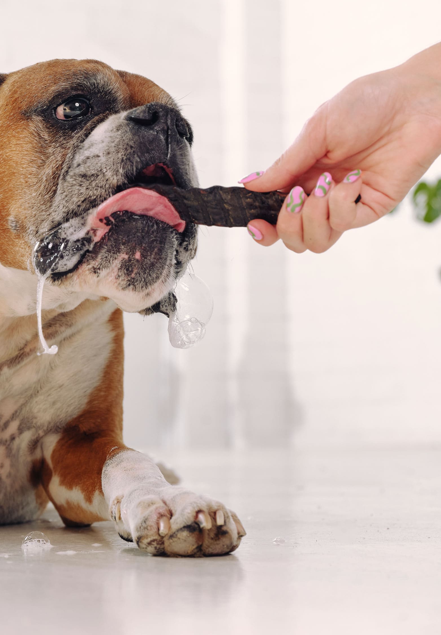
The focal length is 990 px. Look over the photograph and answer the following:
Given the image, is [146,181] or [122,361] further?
[122,361]

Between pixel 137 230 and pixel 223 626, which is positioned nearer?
pixel 223 626

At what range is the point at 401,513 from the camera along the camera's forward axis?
2030 mm

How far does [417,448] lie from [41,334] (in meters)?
4.98

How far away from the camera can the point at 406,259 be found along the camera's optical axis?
22.5ft

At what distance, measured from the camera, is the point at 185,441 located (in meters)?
7.67

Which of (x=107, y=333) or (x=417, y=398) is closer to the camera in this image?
(x=107, y=333)

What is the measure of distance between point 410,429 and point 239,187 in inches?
209

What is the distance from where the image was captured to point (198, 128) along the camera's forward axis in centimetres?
792

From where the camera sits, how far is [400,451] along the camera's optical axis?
231 inches

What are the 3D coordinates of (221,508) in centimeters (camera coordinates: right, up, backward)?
(0, -26, -136)

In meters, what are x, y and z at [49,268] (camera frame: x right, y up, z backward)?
(-0.27, 0.08, -1.55)

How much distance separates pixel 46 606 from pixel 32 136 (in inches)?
35.3

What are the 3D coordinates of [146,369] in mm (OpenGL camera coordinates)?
(-568, -401, -7699)

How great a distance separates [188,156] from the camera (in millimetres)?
1675

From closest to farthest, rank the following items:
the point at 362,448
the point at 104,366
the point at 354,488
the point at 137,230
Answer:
the point at 137,230
the point at 104,366
the point at 354,488
the point at 362,448

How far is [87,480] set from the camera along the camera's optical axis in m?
1.67

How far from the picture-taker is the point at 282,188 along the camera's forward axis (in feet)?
5.55

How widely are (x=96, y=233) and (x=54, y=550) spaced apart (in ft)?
1.56

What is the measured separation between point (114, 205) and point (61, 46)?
6218mm

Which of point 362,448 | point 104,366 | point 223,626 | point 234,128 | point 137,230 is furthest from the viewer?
point 234,128

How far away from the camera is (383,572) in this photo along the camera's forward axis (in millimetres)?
1236

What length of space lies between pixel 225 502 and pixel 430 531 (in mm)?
758
